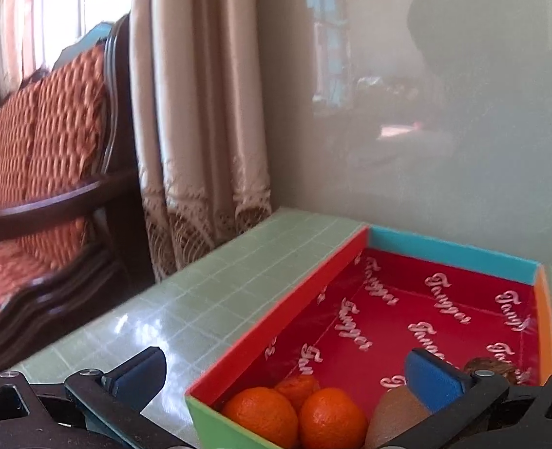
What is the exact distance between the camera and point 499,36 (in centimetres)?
34.9

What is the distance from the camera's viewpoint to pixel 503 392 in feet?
0.241

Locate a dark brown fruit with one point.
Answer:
(496, 367)

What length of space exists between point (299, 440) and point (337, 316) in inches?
5.61

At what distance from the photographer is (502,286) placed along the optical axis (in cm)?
26.7

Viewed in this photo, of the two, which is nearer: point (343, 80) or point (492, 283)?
point (492, 283)

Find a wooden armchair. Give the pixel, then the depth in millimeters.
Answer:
(19,228), 443 millimeters

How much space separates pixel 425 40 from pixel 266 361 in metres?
0.436

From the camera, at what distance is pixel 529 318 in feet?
0.793

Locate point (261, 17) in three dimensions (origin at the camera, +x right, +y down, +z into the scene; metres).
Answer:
(-0.026, -0.347, 0.537)

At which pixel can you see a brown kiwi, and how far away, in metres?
[394, 414], 0.147 metres

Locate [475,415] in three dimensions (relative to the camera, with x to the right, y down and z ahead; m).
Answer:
(0.046, 0.043, 0.066)

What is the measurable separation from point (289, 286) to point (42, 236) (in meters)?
0.783

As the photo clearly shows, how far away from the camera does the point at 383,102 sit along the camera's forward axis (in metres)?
0.474

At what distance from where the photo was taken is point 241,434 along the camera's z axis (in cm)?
12.8

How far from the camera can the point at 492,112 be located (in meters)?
0.388

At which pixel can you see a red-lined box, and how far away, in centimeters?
(448, 316), 27.9 centimeters

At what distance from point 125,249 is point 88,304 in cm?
12.5

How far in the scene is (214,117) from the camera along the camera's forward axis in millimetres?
542

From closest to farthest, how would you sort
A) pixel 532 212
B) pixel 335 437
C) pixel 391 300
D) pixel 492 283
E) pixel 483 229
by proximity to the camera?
pixel 335 437 < pixel 492 283 < pixel 391 300 < pixel 532 212 < pixel 483 229

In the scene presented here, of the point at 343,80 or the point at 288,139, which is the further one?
the point at 288,139
